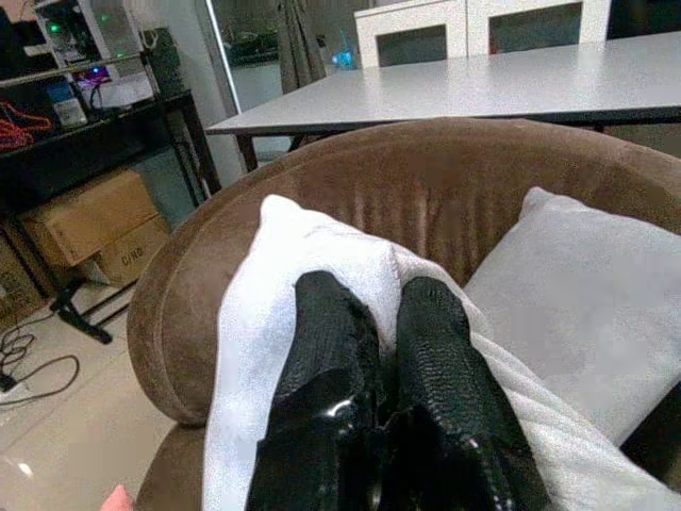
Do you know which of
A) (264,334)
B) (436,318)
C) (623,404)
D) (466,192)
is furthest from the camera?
(466,192)

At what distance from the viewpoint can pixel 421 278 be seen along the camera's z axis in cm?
8.9

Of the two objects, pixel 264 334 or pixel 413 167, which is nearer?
pixel 264 334

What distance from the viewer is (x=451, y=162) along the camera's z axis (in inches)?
25.99

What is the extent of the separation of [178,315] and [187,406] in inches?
5.66

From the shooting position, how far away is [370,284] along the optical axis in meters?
0.088

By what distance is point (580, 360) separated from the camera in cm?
39.2

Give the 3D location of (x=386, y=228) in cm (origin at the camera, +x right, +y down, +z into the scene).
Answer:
(7.1, -3.7, 69.2)

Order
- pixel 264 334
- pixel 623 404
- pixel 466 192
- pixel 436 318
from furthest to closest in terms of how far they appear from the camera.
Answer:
pixel 466 192
pixel 623 404
pixel 264 334
pixel 436 318

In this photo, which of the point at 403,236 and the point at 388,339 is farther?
the point at 403,236

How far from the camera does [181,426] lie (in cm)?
72.1

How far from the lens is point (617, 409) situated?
1.222 feet

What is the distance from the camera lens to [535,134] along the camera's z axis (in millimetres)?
626

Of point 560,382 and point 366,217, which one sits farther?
point 366,217

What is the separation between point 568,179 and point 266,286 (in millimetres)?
575

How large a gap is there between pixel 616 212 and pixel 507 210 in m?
0.132

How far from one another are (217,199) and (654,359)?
0.632m

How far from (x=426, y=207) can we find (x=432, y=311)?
0.609m

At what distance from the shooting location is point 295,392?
0.063m

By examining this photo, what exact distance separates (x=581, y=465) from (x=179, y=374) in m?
0.654

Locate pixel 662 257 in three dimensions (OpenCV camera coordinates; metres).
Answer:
(0.294, 0.005, 0.397)

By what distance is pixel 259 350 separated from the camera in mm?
110

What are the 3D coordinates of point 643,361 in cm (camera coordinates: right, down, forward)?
(25.8, 9.4, 37.1)
